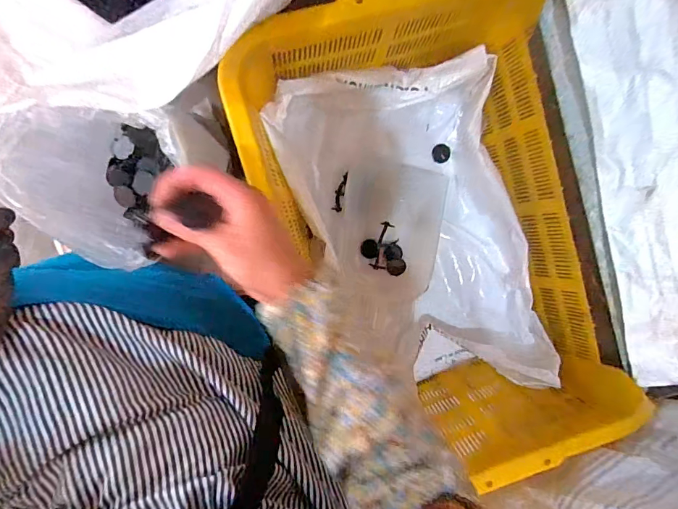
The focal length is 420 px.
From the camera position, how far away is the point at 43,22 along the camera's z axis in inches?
10.34

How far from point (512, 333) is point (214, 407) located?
22.79 inches

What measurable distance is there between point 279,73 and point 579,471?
27.38 inches

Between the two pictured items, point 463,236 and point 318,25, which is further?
point 463,236

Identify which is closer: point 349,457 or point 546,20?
point 349,457

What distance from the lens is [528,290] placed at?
0.771 m

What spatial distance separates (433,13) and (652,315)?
524 millimetres

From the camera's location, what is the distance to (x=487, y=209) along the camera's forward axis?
2.547ft

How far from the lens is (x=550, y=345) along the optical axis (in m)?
0.734

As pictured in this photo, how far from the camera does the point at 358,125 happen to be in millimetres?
734

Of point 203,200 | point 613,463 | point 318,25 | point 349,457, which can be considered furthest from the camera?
point 613,463

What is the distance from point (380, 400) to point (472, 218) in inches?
20.81

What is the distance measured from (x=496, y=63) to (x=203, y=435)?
66.3 centimetres

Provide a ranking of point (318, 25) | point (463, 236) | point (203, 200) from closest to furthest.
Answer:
point (203, 200)
point (318, 25)
point (463, 236)

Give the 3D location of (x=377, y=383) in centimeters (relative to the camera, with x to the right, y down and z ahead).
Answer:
(3.2, 10.7, 35.1)

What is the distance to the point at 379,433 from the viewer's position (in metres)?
0.348

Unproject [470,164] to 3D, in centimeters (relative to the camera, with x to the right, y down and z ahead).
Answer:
(23.7, -16.1, 76.0)

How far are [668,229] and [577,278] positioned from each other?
0.136 meters

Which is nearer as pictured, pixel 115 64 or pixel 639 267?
pixel 115 64

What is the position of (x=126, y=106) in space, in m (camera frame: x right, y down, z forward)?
(-0.107, -0.074, 0.213)

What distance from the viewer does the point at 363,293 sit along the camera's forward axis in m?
0.776

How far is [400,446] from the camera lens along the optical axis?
0.349m

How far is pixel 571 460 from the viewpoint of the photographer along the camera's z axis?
601 mm
